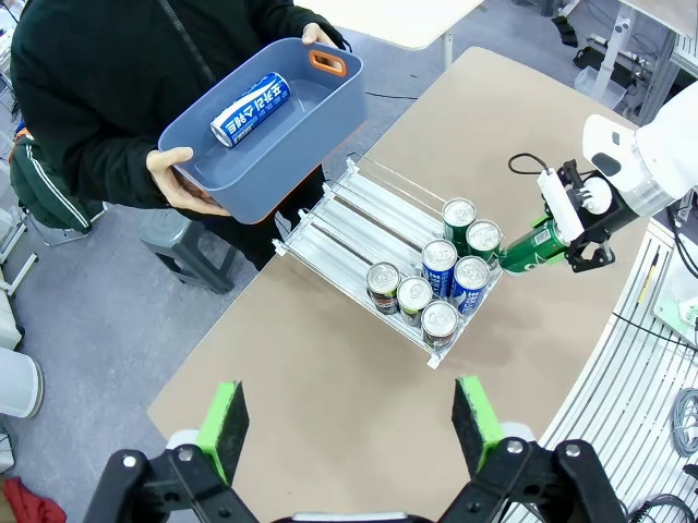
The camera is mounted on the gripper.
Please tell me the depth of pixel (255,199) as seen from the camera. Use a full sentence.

The distance between the lens and pixel (255,199) is 50.5 cm.

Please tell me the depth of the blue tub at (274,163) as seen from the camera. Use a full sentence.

The distance between the lens and the blue tub at (274,163) is 48.6 cm.

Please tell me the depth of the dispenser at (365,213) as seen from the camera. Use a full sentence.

The distance between the lens and the dispenser at (365,213) is 76.0 cm.

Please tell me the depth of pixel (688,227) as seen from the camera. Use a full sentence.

The distance between the lens and pixel (688,227) is 147.2 cm.

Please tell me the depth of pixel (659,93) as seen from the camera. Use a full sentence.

The distance between the lens and pixel (659,93) is 127.7 cm.

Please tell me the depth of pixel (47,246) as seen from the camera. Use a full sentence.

The distance between the lens and pixel (47,246) is 212.8 cm.

